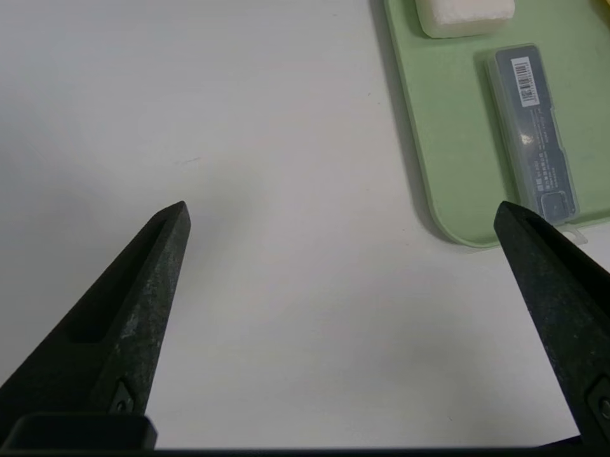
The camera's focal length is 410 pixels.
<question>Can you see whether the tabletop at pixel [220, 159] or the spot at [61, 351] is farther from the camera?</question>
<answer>The tabletop at pixel [220, 159]</answer>
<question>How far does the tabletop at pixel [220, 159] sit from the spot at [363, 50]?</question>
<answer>12.6 centimeters</answer>
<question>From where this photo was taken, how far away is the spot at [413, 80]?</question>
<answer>28.5 centimeters</answer>
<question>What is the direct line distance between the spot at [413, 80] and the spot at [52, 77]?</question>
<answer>24.1 centimeters</answer>
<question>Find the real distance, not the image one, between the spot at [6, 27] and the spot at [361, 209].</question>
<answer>26.0 centimeters</answer>
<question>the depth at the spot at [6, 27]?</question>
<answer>26.2 centimeters</answer>
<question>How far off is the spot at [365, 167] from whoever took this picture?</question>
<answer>28.1 centimeters</answer>
